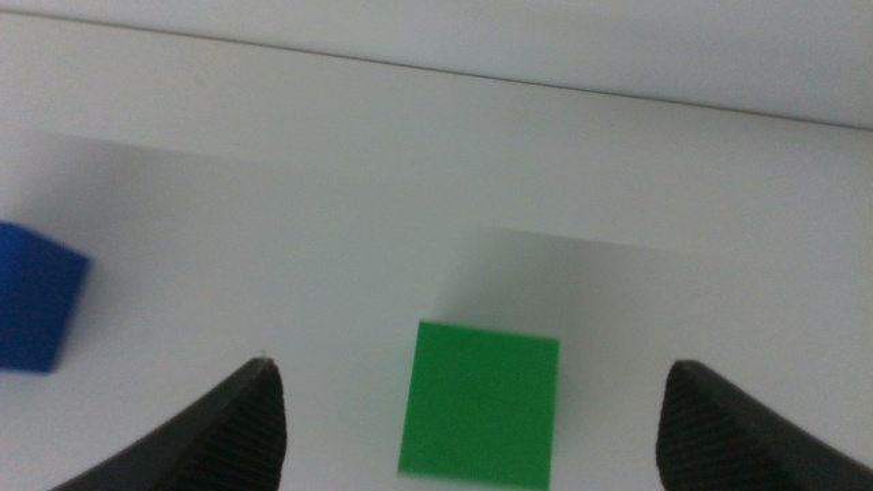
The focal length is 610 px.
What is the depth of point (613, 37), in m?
0.268
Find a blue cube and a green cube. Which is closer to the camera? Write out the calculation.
Blue cube: pixel (38, 300), depth ≈ 23.9 cm
Green cube: pixel (480, 404), depth ≈ 21.3 cm
Depths: 21.3 < 23.9
Closer to the camera: green cube
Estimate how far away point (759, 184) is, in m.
0.294
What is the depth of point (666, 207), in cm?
28.9
